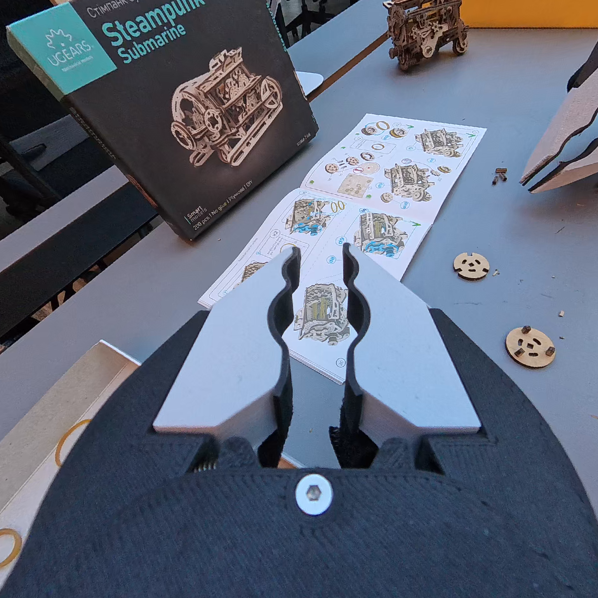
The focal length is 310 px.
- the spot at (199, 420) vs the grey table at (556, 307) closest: spot at (199, 420)
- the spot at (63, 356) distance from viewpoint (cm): 27
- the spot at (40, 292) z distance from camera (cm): 33
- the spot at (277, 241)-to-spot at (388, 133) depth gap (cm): 5
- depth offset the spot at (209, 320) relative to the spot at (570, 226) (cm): -12
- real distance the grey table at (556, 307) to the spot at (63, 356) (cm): 37
